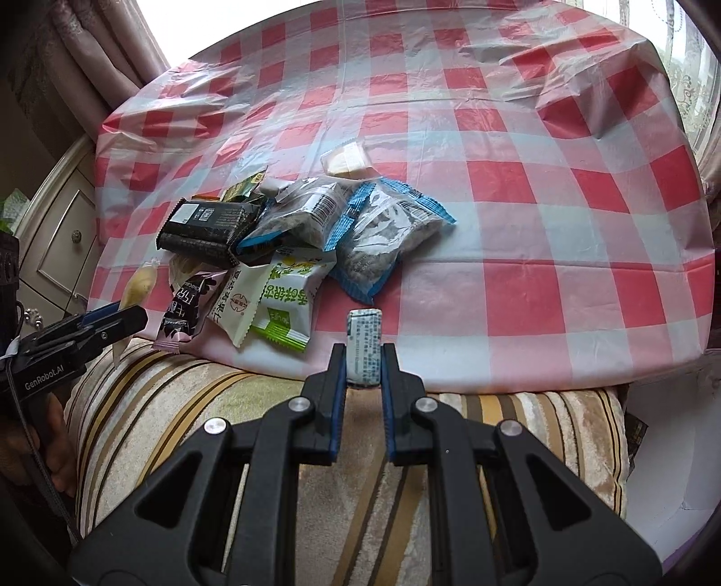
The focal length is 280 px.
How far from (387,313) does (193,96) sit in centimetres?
56.4

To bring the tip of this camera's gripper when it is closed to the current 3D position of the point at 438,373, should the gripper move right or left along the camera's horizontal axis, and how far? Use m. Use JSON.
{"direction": "right", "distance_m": 0.041}

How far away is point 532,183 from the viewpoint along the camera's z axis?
0.666 feet

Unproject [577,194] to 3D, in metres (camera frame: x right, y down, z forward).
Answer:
(0.192, -0.078, 0.188)

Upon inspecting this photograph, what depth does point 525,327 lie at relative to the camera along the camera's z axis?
0.498 feet

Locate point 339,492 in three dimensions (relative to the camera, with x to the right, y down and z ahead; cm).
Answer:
(-1.0, 8.2, 8.5)

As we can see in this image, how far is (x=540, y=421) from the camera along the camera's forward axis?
4.02 inches

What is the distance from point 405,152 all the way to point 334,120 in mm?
127

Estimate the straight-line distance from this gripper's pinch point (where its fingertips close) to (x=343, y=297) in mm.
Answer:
68

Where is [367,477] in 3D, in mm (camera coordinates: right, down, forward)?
(1, 77, 89)

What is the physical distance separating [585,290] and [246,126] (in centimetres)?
49.5

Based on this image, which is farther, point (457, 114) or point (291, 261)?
point (457, 114)

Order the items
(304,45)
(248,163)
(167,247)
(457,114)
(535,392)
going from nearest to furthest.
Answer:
(535,392) < (167,247) < (457,114) < (248,163) < (304,45)

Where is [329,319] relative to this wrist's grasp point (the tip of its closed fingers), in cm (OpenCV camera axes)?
(-2.5, -1.1, 5.5)

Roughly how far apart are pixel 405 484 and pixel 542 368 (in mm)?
107

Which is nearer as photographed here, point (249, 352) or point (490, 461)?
point (490, 461)

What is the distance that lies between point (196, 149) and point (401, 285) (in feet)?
1.515

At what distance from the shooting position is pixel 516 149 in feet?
0.741

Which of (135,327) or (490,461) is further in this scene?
(135,327)

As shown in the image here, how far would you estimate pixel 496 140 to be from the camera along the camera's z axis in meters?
0.237

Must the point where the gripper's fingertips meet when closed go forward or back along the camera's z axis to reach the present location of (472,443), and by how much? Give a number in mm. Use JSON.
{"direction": "back", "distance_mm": 68}

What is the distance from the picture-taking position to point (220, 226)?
20.1cm

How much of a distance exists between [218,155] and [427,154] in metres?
0.313

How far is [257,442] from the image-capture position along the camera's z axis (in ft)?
0.203

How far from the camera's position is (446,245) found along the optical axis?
0.630 ft

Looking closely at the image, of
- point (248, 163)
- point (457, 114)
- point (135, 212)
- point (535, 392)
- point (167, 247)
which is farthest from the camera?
point (135, 212)

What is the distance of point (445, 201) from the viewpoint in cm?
21.1
